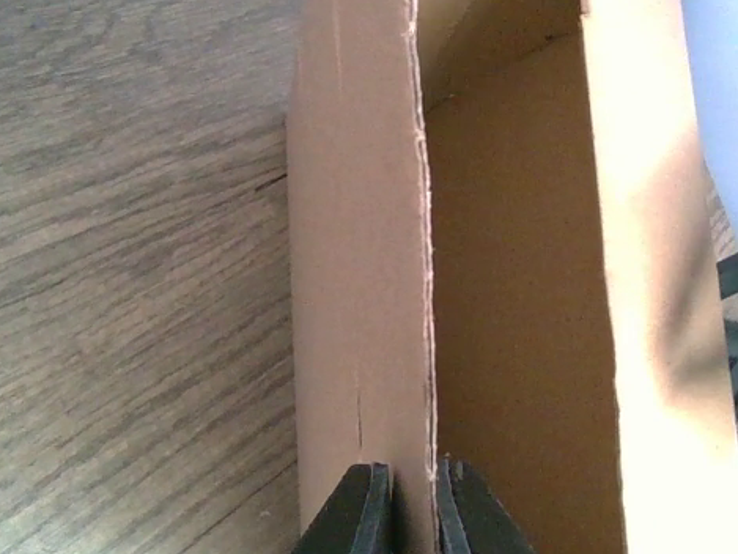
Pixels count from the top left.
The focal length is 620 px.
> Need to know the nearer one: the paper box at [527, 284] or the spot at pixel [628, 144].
The spot at pixel [628, 144]
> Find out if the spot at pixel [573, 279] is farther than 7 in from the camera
Yes
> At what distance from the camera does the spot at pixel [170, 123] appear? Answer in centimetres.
About 29.1 cm
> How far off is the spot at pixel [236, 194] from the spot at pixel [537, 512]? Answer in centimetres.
About 19.6 cm
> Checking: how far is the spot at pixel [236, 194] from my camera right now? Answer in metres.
About 0.304 m
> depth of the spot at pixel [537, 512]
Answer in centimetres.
About 23.1 cm
